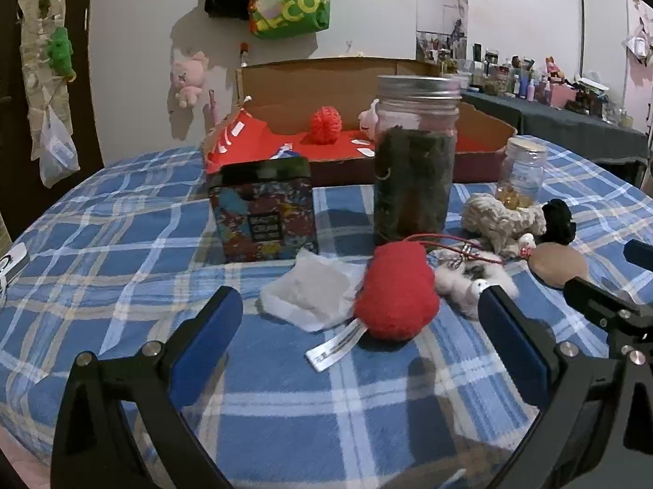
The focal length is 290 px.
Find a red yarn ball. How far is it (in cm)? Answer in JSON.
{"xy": [326, 123], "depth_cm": 42.7}
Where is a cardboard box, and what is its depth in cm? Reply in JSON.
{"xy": [287, 92], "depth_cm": 47.5}
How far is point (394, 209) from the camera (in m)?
0.199
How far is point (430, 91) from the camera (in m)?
0.158
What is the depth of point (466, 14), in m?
1.198
